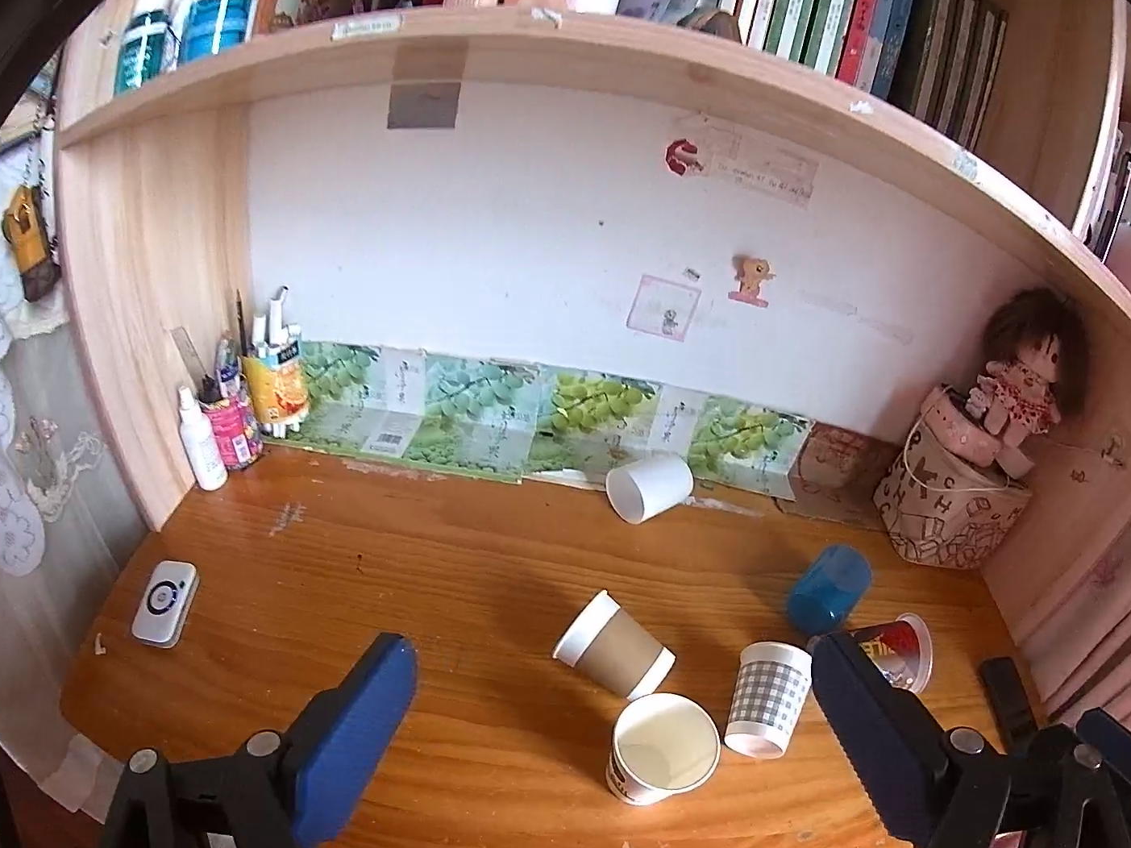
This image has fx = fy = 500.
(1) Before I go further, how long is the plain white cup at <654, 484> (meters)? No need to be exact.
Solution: about 0.10 m
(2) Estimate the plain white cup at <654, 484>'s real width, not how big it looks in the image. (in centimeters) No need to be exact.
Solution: about 6 cm
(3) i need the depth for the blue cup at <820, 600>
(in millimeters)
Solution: about 458 mm
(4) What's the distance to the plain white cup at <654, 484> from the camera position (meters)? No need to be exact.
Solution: about 0.54 m
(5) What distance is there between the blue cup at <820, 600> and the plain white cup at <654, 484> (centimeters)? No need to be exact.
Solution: about 22 cm
